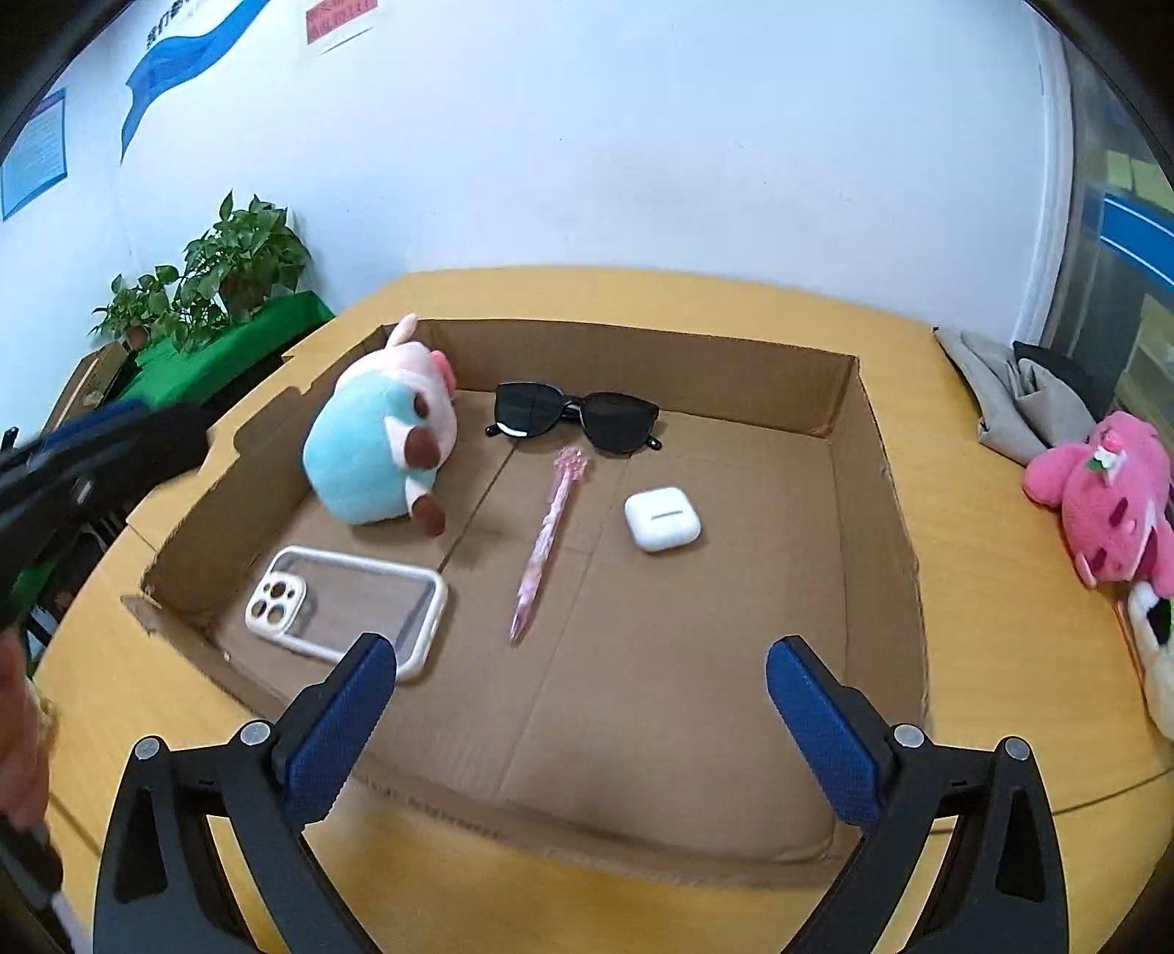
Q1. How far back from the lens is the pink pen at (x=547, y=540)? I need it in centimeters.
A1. It's 29.3 cm away.

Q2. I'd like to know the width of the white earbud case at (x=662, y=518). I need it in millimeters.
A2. About 45 mm, judging by the image.

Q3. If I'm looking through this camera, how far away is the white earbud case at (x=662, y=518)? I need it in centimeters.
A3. The camera is 28.5 cm from the white earbud case at (x=662, y=518).

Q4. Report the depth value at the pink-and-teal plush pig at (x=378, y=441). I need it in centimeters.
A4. 25.6 cm, roughly.

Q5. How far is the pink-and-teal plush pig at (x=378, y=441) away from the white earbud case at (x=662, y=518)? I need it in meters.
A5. 0.185 m

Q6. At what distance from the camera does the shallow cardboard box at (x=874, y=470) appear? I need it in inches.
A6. Depth: 9.1 in.

